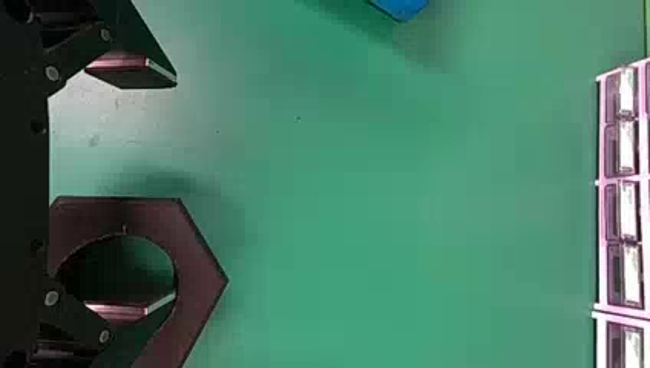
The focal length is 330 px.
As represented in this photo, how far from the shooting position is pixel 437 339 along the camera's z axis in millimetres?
291

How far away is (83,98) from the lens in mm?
195

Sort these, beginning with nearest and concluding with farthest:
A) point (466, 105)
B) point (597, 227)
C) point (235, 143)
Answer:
point (235, 143) → point (466, 105) → point (597, 227)

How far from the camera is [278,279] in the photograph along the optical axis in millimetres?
235

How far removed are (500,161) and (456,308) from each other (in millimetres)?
164

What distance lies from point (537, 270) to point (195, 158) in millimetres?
368

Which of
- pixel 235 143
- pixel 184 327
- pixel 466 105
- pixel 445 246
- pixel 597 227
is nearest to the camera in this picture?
pixel 184 327

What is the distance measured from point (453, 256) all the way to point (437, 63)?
0.19 metres

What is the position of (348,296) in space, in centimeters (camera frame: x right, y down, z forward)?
(1.7, 8.5, 25.8)

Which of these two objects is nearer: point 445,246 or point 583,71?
point 445,246

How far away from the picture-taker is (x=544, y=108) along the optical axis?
1.330 feet

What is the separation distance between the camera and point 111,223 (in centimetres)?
15.1

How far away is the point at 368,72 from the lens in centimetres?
29.1

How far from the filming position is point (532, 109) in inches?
15.48

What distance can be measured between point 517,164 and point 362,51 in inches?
8.65

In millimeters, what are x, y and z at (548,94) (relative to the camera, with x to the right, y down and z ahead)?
(278, -117, 412)

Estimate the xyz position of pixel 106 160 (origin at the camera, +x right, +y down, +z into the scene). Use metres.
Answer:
(-0.132, -0.016, 0.197)

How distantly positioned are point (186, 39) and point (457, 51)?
26.7 cm

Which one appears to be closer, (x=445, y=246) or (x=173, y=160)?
(x=173, y=160)

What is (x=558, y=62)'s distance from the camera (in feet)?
1.42

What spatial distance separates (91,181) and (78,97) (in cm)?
5.1

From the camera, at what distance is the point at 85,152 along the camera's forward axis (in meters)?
0.19
